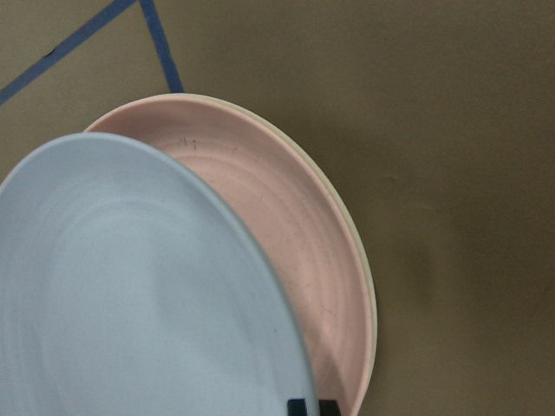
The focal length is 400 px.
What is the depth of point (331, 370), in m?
0.203
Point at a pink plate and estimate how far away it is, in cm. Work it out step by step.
Location: (282, 195)
Edges: (157, 96), (375, 347)
Apparent size = sqrt((375 - 157)^2 + (347 - 96)^2) = 332 px
Actual size: about 16.9 cm
Distance from the camera = focal length * actual size / apparent size = 400 * 16.9 / 332 = 20.4 cm
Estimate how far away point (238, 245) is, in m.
0.178
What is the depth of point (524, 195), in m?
0.180
